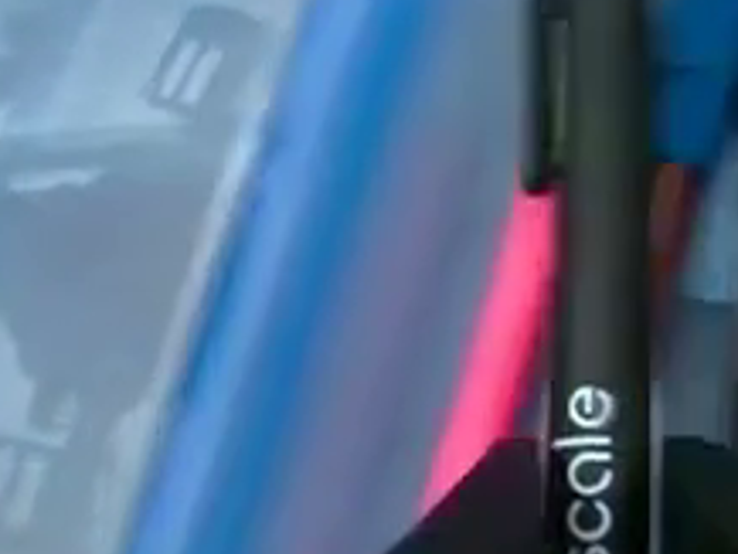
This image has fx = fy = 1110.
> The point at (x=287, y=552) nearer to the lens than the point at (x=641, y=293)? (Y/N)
N
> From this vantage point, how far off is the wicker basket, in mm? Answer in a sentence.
I don't see any wicker basket in this image.
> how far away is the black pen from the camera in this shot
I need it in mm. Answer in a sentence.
The depth is 92 millimeters.
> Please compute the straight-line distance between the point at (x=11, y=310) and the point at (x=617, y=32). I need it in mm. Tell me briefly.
Roughly 107 millimeters in a straight line.
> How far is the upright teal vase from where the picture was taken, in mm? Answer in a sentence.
No upright teal vase in view, so I can't say.
